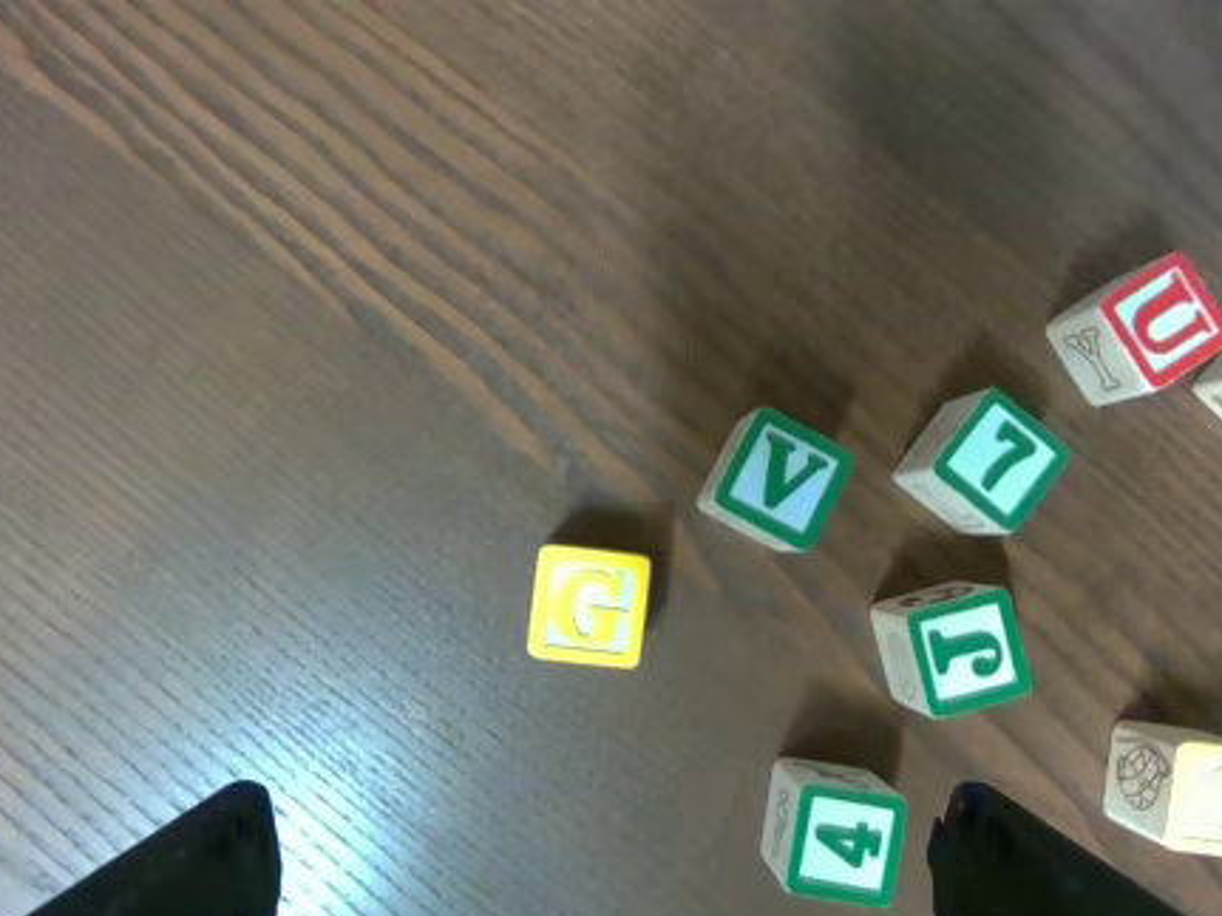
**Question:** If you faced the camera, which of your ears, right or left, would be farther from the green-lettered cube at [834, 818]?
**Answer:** Right.

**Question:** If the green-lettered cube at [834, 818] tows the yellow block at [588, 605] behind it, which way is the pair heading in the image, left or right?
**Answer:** Right.

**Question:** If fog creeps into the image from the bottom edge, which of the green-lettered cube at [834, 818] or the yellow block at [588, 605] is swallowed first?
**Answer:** The green-lettered cube.

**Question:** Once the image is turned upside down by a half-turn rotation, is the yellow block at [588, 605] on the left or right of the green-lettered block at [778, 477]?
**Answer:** Right.

